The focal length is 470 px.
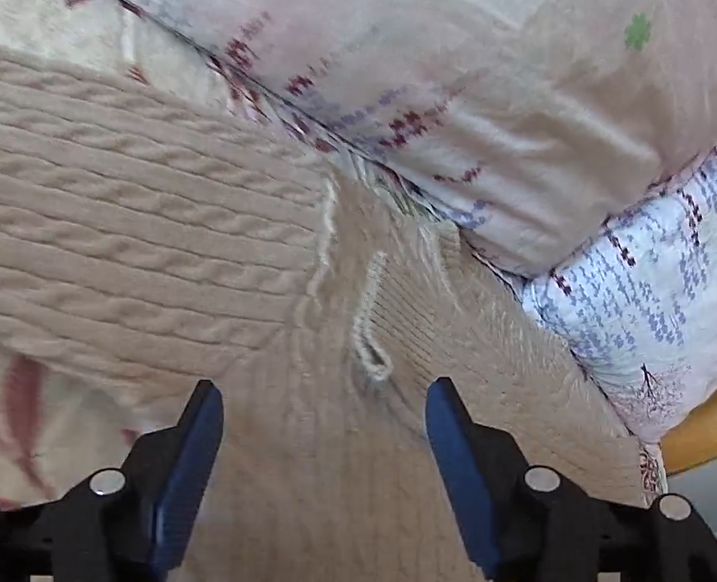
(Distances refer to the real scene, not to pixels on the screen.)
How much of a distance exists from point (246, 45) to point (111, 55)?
71mm

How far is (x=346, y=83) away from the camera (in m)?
0.235

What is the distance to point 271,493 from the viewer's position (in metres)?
0.149

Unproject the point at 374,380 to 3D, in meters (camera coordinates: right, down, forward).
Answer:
(0.008, 0.041, 0.215)

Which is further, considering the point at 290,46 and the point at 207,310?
the point at 290,46

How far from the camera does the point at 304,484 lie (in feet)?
0.527

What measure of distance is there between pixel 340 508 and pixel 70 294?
12.3cm

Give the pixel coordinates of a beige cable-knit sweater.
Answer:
(37, 205)

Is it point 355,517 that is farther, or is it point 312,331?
point 312,331

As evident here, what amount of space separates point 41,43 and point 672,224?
49.4cm

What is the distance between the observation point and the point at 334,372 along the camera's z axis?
198 millimetres

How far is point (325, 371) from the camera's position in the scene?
19.4 centimetres

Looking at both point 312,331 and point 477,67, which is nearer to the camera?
point 312,331

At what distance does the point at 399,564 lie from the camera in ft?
0.574

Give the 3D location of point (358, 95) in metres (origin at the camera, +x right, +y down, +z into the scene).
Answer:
(0.001, -0.106, 0.243)

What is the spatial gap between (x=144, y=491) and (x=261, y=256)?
132 mm

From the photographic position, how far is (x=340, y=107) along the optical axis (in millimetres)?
252

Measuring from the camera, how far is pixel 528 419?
321 mm
